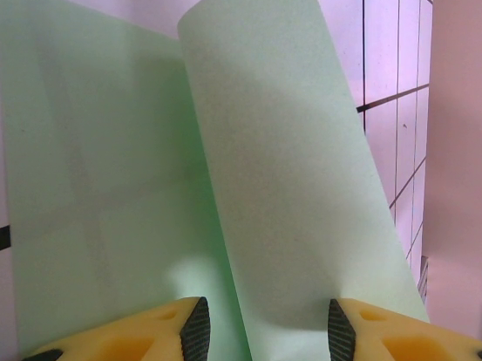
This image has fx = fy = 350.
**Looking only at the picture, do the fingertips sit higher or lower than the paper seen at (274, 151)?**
Lower.

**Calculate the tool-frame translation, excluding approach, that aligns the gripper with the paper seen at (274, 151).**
Right: 0.1 cm and up: 4.3 cm.

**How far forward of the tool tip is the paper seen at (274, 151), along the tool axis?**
Approx. 1.0 cm.

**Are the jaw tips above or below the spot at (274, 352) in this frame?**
Above.

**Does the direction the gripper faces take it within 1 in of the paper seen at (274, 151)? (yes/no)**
No.

